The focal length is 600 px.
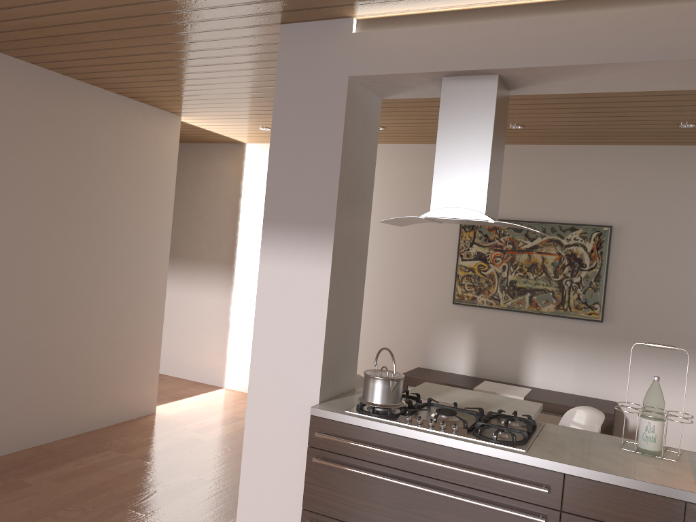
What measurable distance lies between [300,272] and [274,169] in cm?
52

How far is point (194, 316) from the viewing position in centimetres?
685

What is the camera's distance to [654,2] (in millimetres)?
2263

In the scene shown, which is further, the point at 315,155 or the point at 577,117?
the point at 577,117

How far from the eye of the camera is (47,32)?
3.41 meters

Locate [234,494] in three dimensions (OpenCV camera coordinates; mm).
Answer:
(-733, 1502, 3878)

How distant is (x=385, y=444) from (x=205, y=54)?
2428mm

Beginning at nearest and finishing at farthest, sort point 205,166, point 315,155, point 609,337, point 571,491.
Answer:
point 571,491
point 315,155
point 609,337
point 205,166

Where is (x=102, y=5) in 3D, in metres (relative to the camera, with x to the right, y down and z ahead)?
(-1.18, -1.23, 2.91)

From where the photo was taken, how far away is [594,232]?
502cm

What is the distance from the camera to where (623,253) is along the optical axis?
4938 millimetres

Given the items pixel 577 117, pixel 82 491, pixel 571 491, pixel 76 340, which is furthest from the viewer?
pixel 76 340

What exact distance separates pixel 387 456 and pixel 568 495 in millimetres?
728

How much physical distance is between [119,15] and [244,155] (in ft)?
11.7

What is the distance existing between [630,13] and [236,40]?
194 cm

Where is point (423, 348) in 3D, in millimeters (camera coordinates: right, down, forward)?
(706, 821, 5664)

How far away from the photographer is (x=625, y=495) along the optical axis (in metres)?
2.17

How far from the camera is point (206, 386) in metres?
6.64

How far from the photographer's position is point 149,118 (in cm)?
510

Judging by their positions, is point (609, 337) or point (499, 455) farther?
point (609, 337)

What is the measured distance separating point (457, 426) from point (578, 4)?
180cm

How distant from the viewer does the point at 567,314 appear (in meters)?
5.10
